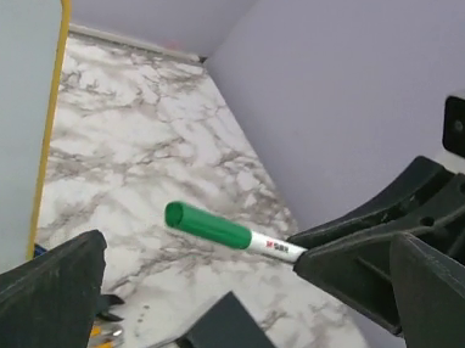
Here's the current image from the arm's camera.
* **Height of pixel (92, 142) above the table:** 0 mm
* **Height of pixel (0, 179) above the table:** 151 mm
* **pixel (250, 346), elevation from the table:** 24 mm
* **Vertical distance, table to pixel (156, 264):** 0 mm
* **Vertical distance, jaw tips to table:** 337 mm
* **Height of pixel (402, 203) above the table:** 331 mm
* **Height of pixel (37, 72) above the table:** 219 mm
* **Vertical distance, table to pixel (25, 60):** 228 mm
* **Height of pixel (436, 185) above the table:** 349 mm
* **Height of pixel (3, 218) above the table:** 116 mm
